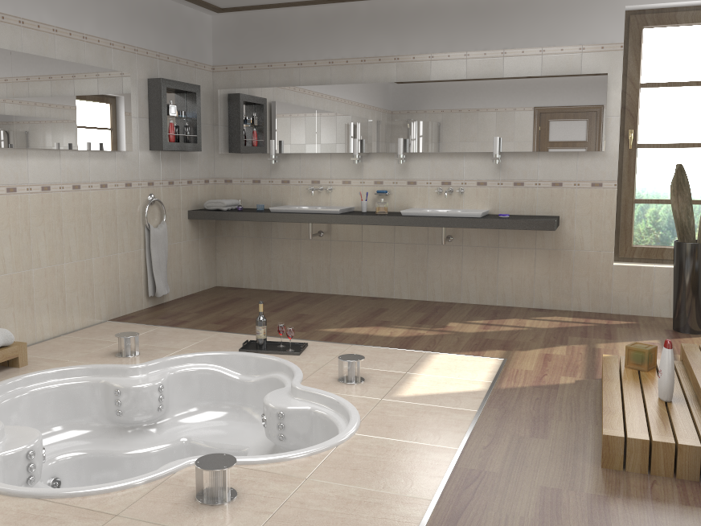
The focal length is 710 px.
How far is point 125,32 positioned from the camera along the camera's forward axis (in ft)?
18.0

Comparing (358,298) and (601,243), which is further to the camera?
(358,298)

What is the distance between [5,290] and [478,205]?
12.2ft

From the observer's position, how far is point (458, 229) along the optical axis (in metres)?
6.17

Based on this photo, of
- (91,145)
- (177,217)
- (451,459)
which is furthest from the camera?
(177,217)

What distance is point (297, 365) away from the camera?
14.1 feet

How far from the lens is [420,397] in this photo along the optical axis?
3.72 meters

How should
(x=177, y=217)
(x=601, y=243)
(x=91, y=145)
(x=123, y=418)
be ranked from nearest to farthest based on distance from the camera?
(x=123, y=418)
(x=91, y=145)
(x=601, y=243)
(x=177, y=217)

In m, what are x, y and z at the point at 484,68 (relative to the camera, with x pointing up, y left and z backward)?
(1.61, -1.11, -5.92)

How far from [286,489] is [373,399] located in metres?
1.09

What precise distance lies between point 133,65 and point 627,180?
160 inches

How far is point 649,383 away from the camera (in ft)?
11.6

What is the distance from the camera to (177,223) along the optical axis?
20.7ft

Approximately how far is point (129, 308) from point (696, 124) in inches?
186

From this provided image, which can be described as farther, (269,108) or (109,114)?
(269,108)

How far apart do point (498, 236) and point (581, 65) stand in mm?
1507

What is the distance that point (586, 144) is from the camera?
5.67m

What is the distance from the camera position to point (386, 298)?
253 inches

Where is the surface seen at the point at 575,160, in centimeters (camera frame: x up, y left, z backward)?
(83, -181, -579)

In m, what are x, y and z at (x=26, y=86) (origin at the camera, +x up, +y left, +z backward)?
(1.12, 2.06, -4.44)

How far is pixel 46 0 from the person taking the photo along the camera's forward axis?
4667 millimetres

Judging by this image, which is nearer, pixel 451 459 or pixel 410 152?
pixel 451 459

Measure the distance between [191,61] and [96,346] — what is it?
2931mm
